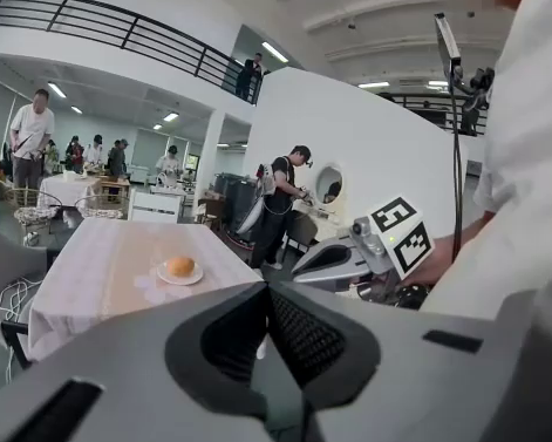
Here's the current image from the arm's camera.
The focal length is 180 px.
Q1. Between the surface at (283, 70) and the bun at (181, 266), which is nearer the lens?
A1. bun at (181, 266)

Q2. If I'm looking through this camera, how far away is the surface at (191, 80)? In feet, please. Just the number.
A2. 8.0

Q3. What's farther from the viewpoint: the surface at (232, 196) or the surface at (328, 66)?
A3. surface at (328, 66)

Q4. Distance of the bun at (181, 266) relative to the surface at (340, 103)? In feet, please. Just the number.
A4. 10.1

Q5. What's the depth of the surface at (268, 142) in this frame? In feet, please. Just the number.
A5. 11.0

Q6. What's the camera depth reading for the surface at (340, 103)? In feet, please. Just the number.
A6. 7.9

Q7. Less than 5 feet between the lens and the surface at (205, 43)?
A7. No

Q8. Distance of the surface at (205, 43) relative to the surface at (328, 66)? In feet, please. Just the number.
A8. 15.3

